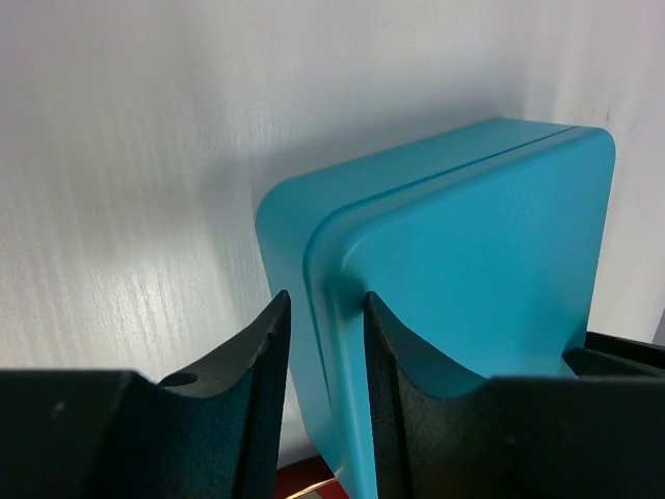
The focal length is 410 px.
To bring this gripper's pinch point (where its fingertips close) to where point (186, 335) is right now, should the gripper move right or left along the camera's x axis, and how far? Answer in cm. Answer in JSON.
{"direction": "left", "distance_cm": 6.5}

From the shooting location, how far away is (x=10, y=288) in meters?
0.147

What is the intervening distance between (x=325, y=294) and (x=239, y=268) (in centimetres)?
6.4

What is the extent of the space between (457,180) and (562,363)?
6.76 inches

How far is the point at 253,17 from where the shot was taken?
15.6cm

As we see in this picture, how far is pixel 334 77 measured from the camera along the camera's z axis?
18.1 cm

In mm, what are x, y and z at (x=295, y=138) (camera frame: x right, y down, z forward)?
(-17, -51, 183)

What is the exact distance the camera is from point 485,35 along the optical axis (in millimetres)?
216

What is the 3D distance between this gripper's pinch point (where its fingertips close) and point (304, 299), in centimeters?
1.0

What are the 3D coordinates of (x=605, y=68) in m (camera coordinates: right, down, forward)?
(0.188, -0.127, 0.280)

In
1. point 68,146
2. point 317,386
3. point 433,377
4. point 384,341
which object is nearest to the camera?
point 433,377

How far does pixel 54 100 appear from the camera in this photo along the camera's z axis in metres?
0.134

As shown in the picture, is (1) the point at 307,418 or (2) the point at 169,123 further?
(1) the point at 307,418

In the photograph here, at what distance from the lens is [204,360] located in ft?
0.285

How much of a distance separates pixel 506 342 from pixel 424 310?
0.073m

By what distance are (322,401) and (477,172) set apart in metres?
0.123

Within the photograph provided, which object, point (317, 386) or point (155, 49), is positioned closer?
point (155, 49)

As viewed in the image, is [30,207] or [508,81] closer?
[30,207]

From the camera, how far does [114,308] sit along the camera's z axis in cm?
16.8

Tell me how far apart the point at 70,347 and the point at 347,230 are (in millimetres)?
124

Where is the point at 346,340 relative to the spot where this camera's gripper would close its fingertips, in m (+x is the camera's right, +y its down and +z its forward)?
(0.008, 0.015, 0.002)

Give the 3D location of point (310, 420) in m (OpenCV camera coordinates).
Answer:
(-0.013, 0.094, 0.228)

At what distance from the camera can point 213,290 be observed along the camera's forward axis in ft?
0.619

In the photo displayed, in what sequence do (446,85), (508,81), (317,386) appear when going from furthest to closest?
1. (508,81)
2. (446,85)
3. (317,386)

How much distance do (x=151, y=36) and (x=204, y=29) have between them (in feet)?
0.063

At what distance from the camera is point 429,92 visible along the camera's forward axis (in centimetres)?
21.1

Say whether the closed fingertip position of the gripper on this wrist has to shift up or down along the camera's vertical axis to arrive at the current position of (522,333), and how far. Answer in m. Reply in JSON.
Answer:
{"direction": "down", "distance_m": 0.026}
